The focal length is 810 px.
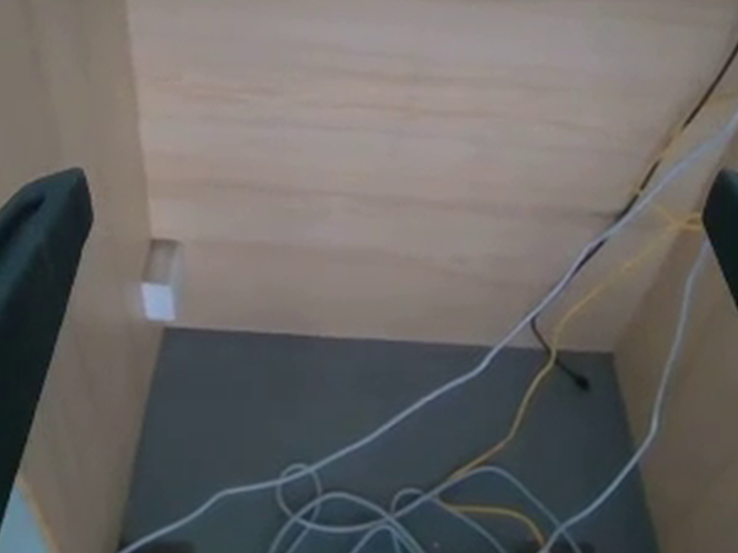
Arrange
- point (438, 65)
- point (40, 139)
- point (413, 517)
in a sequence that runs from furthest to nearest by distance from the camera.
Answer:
point (413, 517) → point (438, 65) → point (40, 139)

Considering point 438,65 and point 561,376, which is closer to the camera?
point 438,65

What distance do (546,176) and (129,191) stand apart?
54.1 cm

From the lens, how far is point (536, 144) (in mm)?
1061

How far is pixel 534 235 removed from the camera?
119.3 centimetres

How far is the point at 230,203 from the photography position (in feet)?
3.733

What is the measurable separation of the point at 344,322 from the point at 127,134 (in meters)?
0.519

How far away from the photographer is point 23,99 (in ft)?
1.850

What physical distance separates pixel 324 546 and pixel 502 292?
0.457 meters

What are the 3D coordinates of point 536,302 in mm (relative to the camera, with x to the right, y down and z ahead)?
(264, 40, 1310)

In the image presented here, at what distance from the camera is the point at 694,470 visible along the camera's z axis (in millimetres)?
1131

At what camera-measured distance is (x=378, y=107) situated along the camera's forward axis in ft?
3.315

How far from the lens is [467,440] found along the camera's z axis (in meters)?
1.288

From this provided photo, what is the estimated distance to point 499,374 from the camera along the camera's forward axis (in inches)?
53.60

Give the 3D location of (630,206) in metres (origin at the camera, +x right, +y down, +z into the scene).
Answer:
(0.361, -0.098, 1.145)

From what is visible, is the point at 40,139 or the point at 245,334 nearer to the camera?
the point at 40,139

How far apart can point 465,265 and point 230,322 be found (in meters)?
0.393

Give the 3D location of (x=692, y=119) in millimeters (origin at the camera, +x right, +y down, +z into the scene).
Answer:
(401, -195, 1025)

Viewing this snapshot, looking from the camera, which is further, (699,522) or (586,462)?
(586,462)

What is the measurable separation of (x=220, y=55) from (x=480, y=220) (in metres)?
0.435

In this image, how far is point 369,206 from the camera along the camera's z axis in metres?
1.145

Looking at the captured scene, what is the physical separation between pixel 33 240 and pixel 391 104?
924mm

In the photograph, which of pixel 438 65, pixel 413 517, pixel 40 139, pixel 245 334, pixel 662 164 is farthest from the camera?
pixel 245 334
